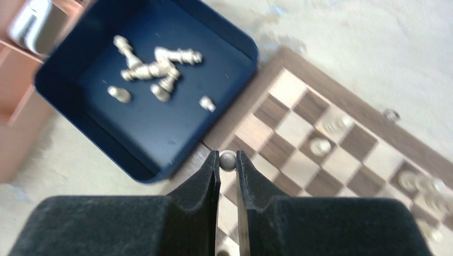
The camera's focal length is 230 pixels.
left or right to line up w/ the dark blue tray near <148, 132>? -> left
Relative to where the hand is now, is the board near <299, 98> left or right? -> right
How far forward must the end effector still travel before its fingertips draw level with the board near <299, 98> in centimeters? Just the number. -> 10.4
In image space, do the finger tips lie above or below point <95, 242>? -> above
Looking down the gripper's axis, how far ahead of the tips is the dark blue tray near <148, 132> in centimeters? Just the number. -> 9.7
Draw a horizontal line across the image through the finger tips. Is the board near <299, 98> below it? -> no
